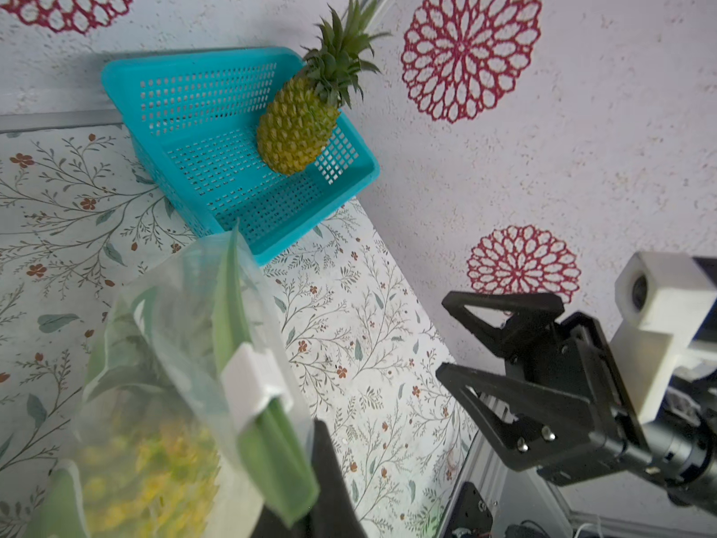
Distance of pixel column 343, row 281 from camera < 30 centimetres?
No.
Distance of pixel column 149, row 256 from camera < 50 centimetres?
Yes.
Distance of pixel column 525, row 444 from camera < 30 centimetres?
Yes.
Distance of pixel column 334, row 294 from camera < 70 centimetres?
Yes.
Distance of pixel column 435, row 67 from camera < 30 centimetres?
No.
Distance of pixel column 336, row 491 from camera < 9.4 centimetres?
Yes.
